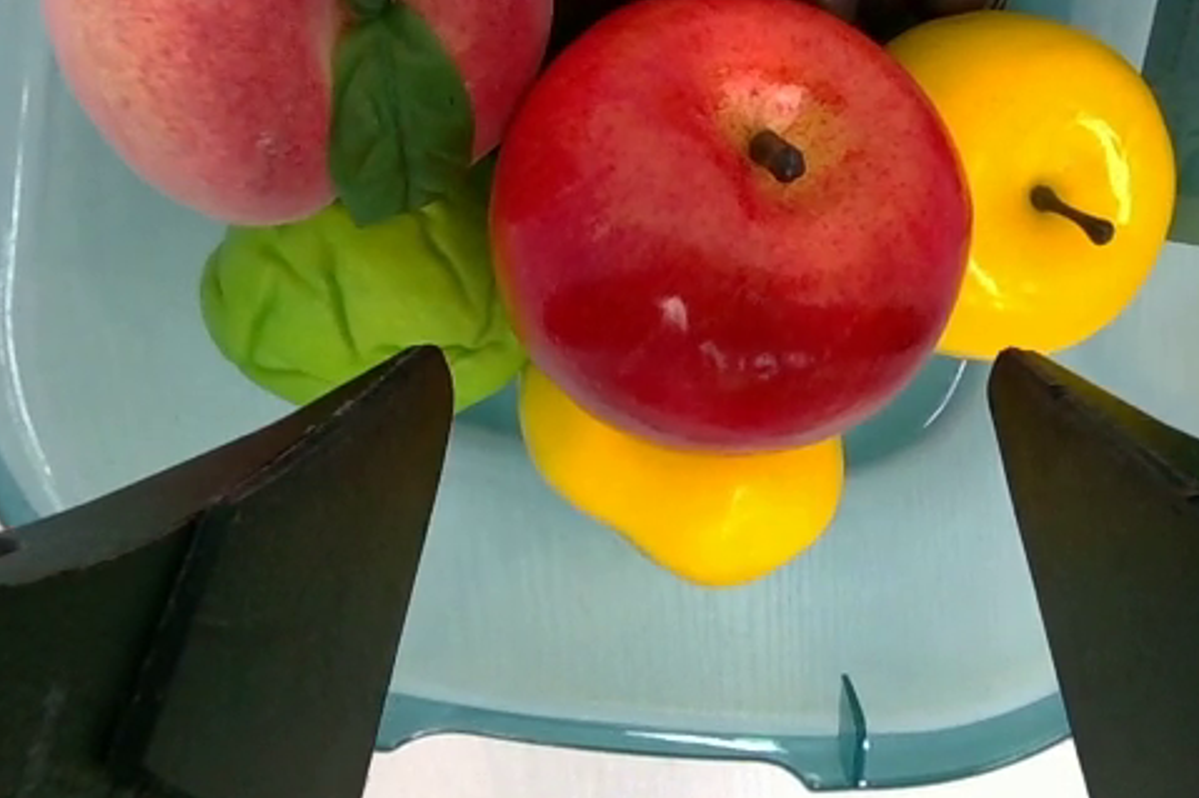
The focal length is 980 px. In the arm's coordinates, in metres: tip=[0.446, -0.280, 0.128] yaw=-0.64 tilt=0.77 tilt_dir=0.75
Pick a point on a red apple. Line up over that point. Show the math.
Red apple: at (722, 218)
Spot straight below the gripper: (727, 380)
Error right in the image ≈ -0.002 m
Error up in the image ≈ 0.025 m
Image right, in the arm's axes = (cos(yaw), sin(yaw)) = (cos(-0.64), sin(-0.64)) = (0.802, -0.597)
Image up, in the arm's axes = (-sin(yaw), cos(yaw)) = (0.597, 0.802)
Move = error right × image right + error up × image up = -0.002 × (0.802, -0.597) + 0.025 × (0.597, 0.802) = (0.013, 0.021) m
Target = tip + move = (0.446, -0.280) + (0.013, 0.021) = (0.459, -0.259) m
Distance to move = √(0.013² + 0.021²) = 0.025 m
Lined up already (within 0.02 m)? 0.025 ≥ 0.02, so no
